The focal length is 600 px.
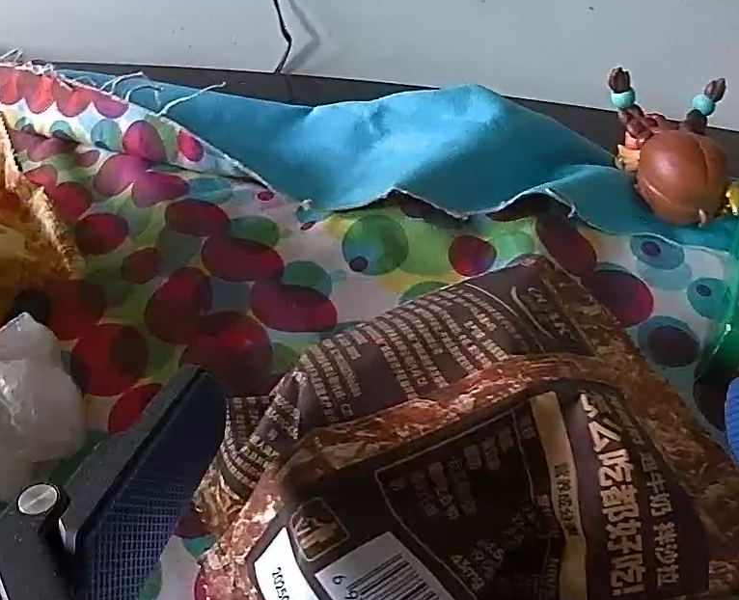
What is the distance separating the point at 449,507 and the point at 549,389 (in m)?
0.033

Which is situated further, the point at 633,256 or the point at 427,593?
the point at 633,256

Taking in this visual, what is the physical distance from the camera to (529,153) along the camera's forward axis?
23.8 centimetres

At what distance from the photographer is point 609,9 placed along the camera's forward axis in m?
0.275

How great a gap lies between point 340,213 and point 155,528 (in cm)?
15.7

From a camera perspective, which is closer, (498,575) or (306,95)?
(498,575)

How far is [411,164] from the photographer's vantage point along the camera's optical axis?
22.5cm

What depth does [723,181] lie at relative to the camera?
0.700 feet

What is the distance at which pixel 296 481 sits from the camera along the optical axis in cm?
11.6

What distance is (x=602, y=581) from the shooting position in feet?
0.351

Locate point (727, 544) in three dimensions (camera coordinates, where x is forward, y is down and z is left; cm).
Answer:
(10.5, 5.7, -7.3)

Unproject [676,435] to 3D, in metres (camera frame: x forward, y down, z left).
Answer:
(0.124, 0.034, -0.069)

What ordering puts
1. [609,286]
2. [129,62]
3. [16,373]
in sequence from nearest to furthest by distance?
[16,373] < [609,286] < [129,62]

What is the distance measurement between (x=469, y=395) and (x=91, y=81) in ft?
0.823

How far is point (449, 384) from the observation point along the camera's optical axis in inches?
5.06

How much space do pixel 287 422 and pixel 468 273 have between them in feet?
0.361

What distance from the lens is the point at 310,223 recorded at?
23.2 centimetres

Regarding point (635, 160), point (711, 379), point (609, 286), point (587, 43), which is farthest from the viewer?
point (587, 43)

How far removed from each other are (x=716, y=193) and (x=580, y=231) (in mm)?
61

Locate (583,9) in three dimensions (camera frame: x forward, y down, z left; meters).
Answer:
(0.279, -0.156, -0.113)

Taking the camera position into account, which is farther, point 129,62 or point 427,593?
point 129,62

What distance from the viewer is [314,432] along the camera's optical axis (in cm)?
12.4
